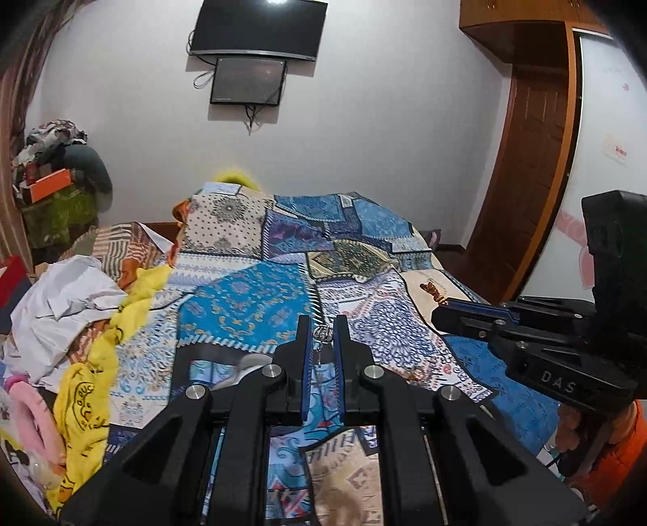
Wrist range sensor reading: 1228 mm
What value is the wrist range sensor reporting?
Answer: The wrist range sensor is reporting 1228 mm.
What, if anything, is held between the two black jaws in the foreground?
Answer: The jaws are open and appear to be gripping nothing.
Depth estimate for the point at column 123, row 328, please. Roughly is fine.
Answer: about 33 cm
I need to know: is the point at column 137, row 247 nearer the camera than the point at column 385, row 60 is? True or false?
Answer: true
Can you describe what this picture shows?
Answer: A black two-jawed gripper reaches over a bed with a patterned patchwork cover and piled clothes, in a room with screens on a pale wall and a door on the right.
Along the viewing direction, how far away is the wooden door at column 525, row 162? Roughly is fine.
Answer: about 138 cm
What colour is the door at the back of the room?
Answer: The door is brown.
